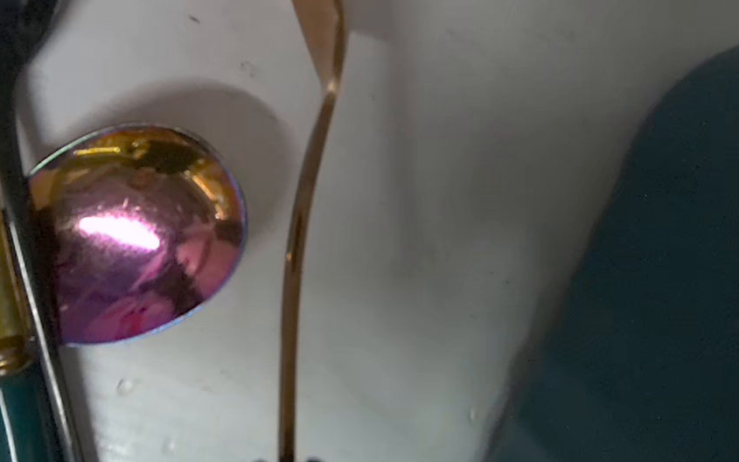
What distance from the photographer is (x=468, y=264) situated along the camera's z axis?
0.482 ft

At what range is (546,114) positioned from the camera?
0.473ft

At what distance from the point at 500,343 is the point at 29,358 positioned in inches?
4.24

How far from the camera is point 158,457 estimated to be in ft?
0.43

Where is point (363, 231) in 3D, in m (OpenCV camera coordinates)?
(-0.002, 0.000, 0.135)

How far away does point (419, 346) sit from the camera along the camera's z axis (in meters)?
0.15

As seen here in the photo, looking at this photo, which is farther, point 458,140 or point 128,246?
point 458,140

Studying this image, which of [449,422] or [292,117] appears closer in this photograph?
[292,117]

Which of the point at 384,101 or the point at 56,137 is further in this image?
the point at 384,101

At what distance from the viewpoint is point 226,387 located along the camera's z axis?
13.3cm

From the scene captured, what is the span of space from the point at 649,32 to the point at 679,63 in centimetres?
1.1

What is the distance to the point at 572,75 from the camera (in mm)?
144

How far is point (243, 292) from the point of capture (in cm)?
12.8

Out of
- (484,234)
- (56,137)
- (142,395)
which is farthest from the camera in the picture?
(484,234)

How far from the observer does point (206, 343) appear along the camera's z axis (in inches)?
5.06

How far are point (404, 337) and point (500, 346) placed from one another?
0.03m

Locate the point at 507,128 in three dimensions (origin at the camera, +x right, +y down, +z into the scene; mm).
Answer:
(31, -23, 142)

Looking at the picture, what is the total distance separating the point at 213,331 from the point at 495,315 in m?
0.07

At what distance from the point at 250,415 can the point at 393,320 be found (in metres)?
0.04

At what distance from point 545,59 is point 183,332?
0.327 feet

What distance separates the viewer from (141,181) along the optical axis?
108 millimetres

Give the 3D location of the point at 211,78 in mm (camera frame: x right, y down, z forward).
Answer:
(-32, -29, 114)

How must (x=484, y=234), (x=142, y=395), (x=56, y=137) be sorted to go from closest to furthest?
1. (x=56, y=137)
2. (x=142, y=395)
3. (x=484, y=234)
